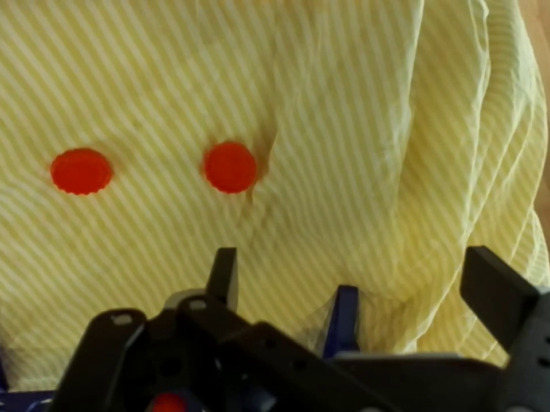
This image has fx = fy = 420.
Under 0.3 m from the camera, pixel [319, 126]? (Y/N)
Y
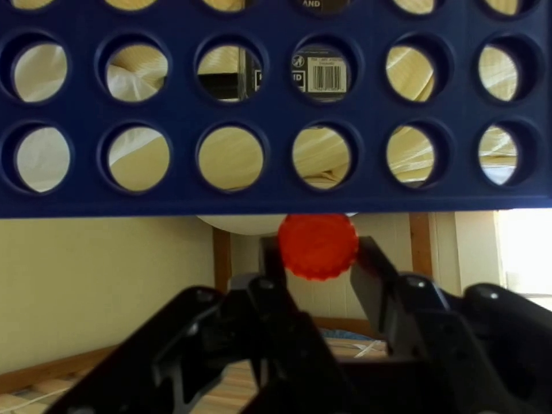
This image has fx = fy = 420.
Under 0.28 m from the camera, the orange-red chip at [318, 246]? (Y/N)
Y
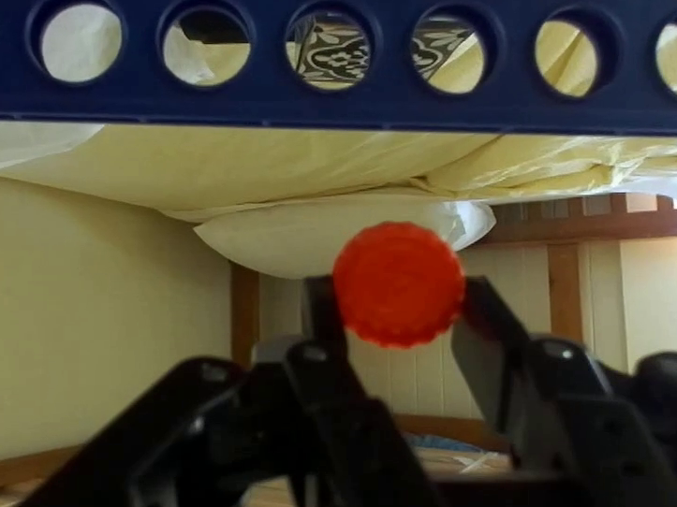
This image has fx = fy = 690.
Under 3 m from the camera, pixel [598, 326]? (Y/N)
Y
